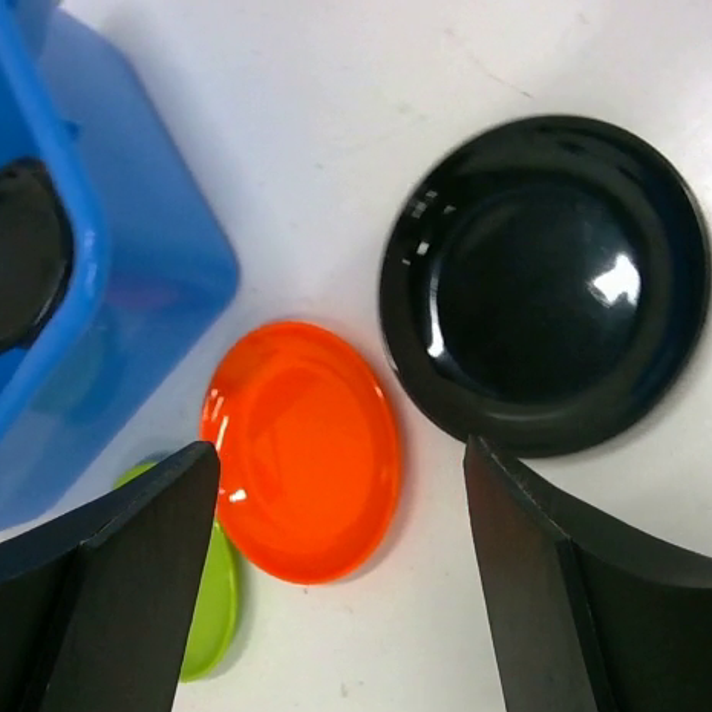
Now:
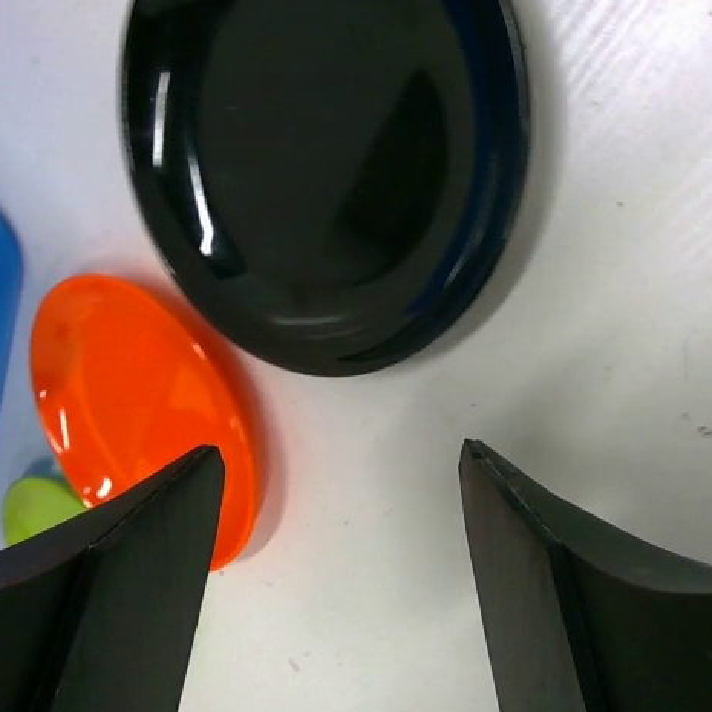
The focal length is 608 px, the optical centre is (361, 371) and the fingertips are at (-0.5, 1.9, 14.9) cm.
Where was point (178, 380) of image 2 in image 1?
[348, 424]
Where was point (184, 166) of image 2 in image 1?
[428, 273]
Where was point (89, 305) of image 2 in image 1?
[293, 345]
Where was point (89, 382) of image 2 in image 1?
[263, 401]
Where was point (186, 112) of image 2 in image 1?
[446, 242]
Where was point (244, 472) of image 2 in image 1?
[382, 510]
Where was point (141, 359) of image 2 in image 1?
[320, 398]
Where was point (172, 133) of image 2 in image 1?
[429, 250]
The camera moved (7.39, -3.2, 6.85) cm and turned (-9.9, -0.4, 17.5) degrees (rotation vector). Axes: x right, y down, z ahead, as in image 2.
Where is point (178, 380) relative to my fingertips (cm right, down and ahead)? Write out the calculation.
Match in image 1: (348, 424)
Lens distortion: small
Without the rotation = (348, 424) rotated by (9.9, 0.4, -17.5) degrees = (353, 321)
Disparity in x = 353 - 178 = 175 px
Pixels from centre = 353 - 361 = -8 px
Depth = (focal length × move right - pixels from centre × move ahead) / disparity = (608 × 7.39 - (-8) × 6.85) / 175 = (4493.12 - (-54.8)) / 175 = 4547.92 / 175 = 26.0 cm
Right of the camera = (x - centre x) × depth / focal length = (178 - 361) × 26.0 / 608 = -7.8 cm
Down from the camera = (y - centre y) × depth / focal length = (380 - 371) × 26.0 / 608 = 0.4 cm
From the fingertips = (right, down, depth) - fingertips = (-7.8, 0.4, 26.0) - (-0.5, 1.9, 14.9) = (-7.3, -1.5, 11.1) cm
Would the fingertips close on that exact spot? no
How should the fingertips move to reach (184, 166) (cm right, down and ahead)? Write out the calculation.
Match in image 1: (428, 273)
Lens distortion: small
Without the rotation = (428, 273) rotated by (9.9, 0.4, -17.5) degrees = (385, 145)
Disparity in x = 385 - 184 = 201 px
Pixels from centre = 385 - 361 = 24 px
Depth = (focal length × move right - pixels from centre × move ahead) / disparity = (608 × 7.39 - 24 × 6.85) / 201 = (4493.12 - 164.4) / 201 = 4328.72 / 201 = 21.5 cm
Right of the camera = (x - centre x) × depth / focal length = (184 - 361) × 21.5 / 608 = -6.3 cm
Down from the camera = (y - centre y) × depth / focal length = (166 - 371) × 21.5 / 608 = -7.2 cm
From the fingertips = (right, down, depth) - fingertips = (-6.3, -7.2, 21.5) - (-0.5, 1.9, 14.9) = (-5.8, -9.1, 6.6) cm
Would the fingertips close on that exact spot? no
